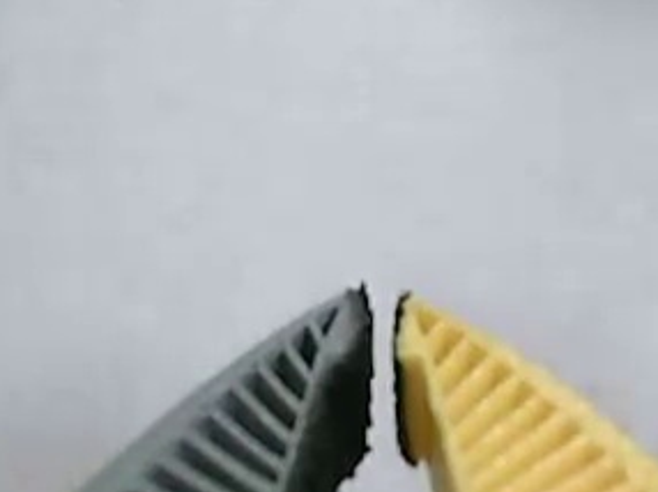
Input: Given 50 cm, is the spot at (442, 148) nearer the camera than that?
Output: yes
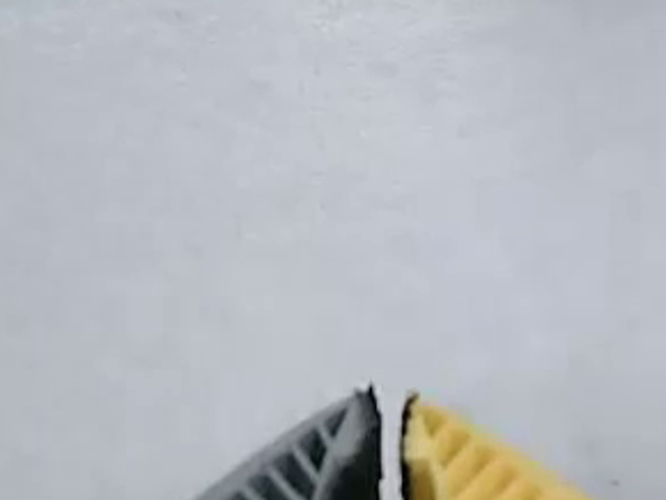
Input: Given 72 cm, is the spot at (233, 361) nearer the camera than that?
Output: yes
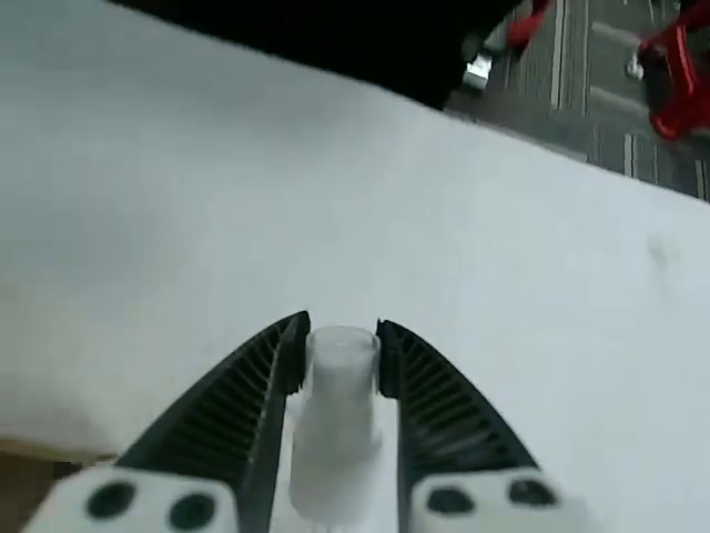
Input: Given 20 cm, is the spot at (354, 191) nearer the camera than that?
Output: no
